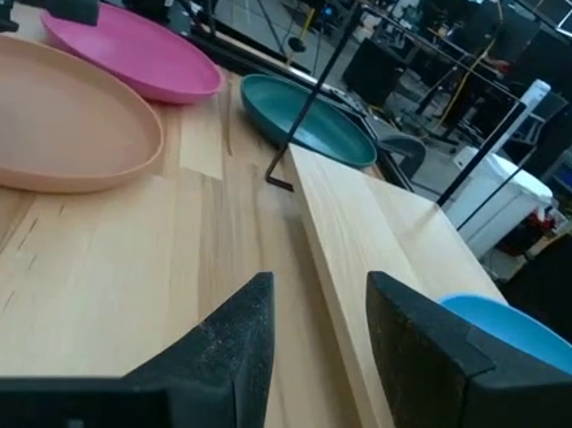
Question: Would the peach-tan plate at 50,131 have to move leftward in the picture to reach its centre?
Answer: No.

Question: If the camera pans right, will the blue plate at 501,321 drift toward the middle of the frame?
Answer: Yes.

